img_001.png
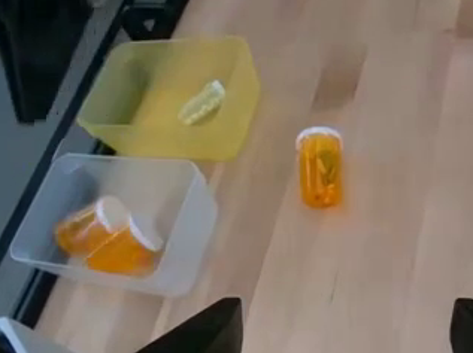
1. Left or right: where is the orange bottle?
right
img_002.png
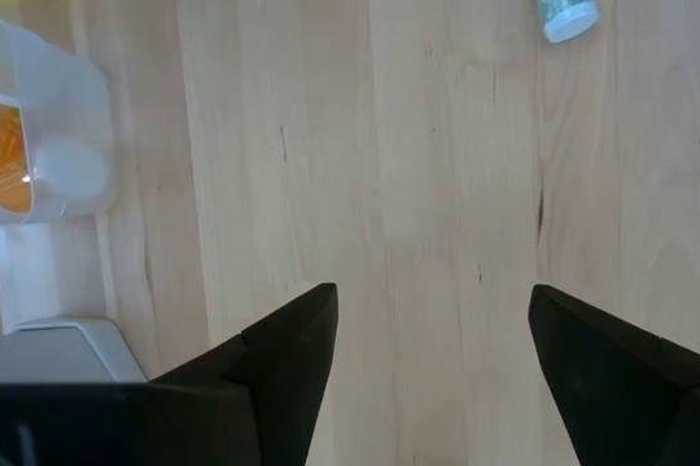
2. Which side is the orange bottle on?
left
